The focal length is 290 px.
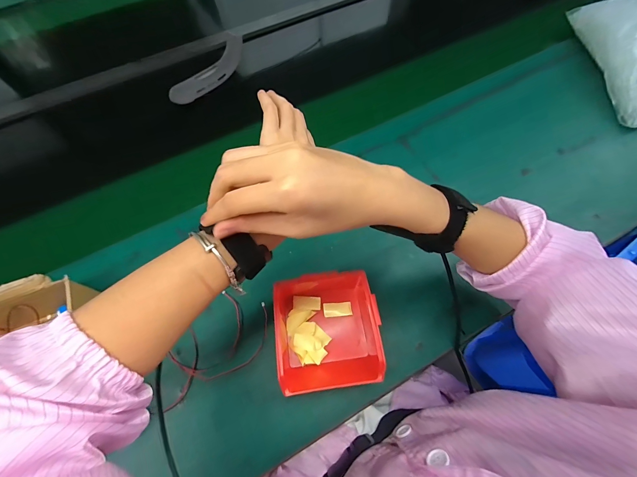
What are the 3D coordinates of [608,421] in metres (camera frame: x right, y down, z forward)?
(0.202, 0.128, 0.200)

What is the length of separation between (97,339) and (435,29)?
5.027 feet

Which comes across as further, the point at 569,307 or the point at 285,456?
the point at 285,456

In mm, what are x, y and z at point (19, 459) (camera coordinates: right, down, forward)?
(-137, 102, 132)

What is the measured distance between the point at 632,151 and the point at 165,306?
813 mm

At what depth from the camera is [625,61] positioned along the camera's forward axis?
53.4cm

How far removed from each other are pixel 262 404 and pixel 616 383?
1.188ft

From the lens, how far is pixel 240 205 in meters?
0.188

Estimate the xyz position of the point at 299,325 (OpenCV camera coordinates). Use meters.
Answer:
(-0.027, 0.120, 0.398)

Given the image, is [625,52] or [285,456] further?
[625,52]

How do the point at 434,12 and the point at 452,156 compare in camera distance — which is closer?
the point at 452,156

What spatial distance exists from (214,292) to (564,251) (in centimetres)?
31.4

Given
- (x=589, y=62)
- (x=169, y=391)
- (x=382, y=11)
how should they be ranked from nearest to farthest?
(x=169, y=391), (x=589, y=62), (x=382, y=11)

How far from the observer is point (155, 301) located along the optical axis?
0.632 feet

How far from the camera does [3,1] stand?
39.75 inches

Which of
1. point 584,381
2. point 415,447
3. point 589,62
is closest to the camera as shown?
point 584,381

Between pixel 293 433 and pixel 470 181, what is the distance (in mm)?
623

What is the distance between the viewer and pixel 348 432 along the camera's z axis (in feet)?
1.343

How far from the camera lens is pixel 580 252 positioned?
265 millimetres

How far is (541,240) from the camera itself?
0.269 m

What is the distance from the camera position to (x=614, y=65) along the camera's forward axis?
1.809ft

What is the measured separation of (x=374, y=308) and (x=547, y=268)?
178mm

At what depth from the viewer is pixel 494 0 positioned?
3.074 ft
